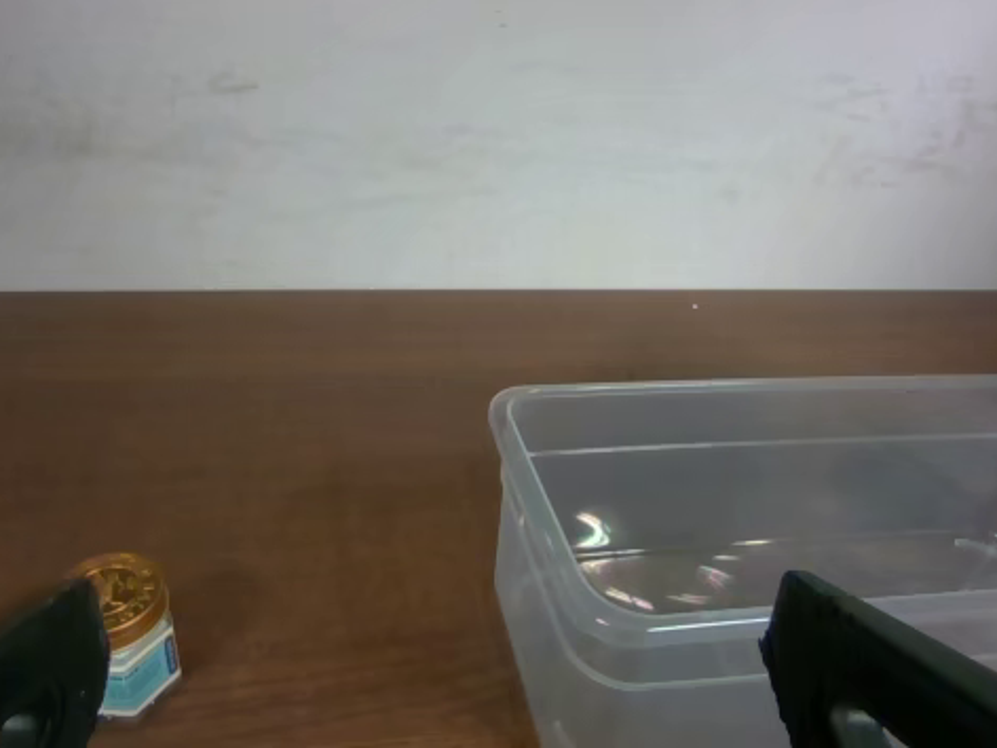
Input: Laying a cloth over one half of the frame, right or left, which half leaves the part of the container at [691, 487] covered?
Output: Right.
Input: For someone looking through this camera's viewfinder, is the container at [691, 487] on their left or right?
Output: Right.
